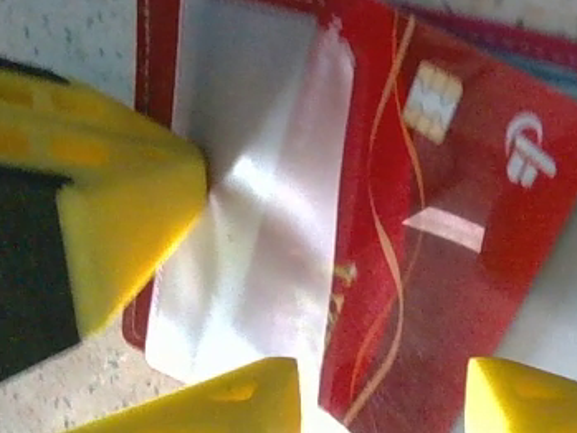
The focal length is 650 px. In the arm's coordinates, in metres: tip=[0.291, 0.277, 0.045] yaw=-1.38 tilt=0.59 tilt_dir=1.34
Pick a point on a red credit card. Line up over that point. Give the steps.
Red credit card: pixel (472, 159)
Where the gripper would land: (459, 315)
Offset right in the picture ≈ 0.002 m
Offset up in the picture ≈ 0.029 m
Picture right, in the arm's axes = (cos(yaw), sin(yaw)) = (cos(-1.38), sin(-1.38)) = (0.190, -0.982)
Picture up, in the arm's axes = (-sin(yaw), cos(yaw)) = (0.982, 0.190)
Move = offset right · picture right + offset up · picture up = 0.002 · (0.190, -0.982) + 0.029 · (0.982, 0.190) = (0.029, 0.004) m
Target = tip + move = (0.291, 0.277) + (0.029, 0.004) = (0.320, 0.281) m
Distance to move = √(0.029² + 0.004²) = 0.029 m
Lined up already (within 0.02 m)? 0.029 ≥ 0.02, so no
